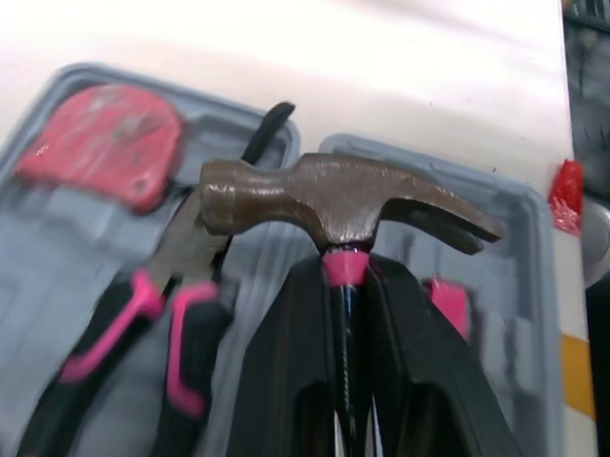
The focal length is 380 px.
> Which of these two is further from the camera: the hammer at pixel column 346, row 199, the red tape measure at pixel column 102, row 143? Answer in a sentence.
Of the hammer at pixel column 346, row 199 and the red tape measure at pixel column 102, row 143, the camera is farther from the red tape measure.
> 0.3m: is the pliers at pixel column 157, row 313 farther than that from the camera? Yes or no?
No.
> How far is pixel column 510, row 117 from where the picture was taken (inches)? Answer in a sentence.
The range from the camera to pixel column 510, row 117 is 9.7in.
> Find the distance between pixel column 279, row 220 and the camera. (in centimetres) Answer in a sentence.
Relative to the camera, pixel column 279, row 220 sits at a depth of 10.2cm.
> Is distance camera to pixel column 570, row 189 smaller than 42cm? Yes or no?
Yes.
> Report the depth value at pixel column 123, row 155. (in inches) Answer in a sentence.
Relative to the camera, pixel column 123, row 155 sits at a depth of 6.8in.
